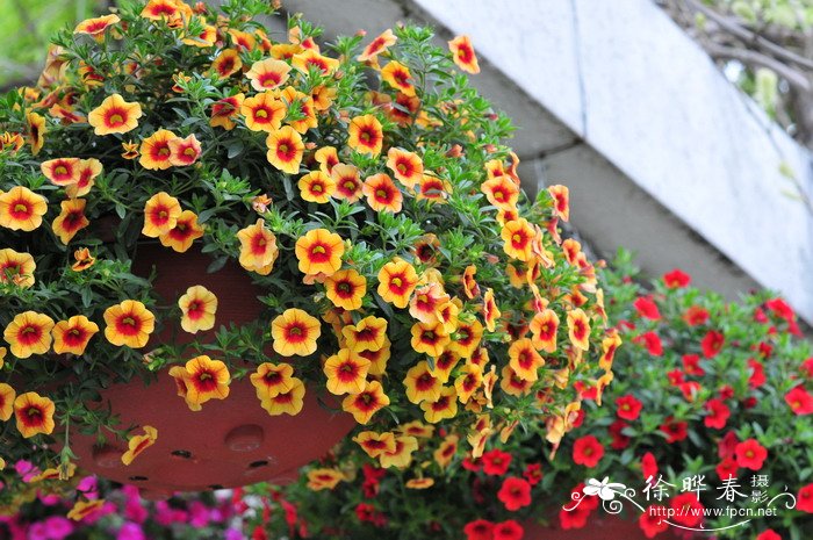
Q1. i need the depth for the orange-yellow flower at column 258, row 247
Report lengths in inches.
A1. approximately 34.6 inches

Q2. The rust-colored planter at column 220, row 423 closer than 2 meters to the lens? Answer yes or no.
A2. yes

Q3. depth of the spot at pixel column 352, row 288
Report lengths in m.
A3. approximately 0.875 meters

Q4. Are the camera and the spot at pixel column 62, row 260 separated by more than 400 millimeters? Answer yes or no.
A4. yes

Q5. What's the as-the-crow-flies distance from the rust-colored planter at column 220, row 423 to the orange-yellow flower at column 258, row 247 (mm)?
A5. approximately 119 millimeters

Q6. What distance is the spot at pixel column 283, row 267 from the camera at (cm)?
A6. approximately 89.6 centimeters

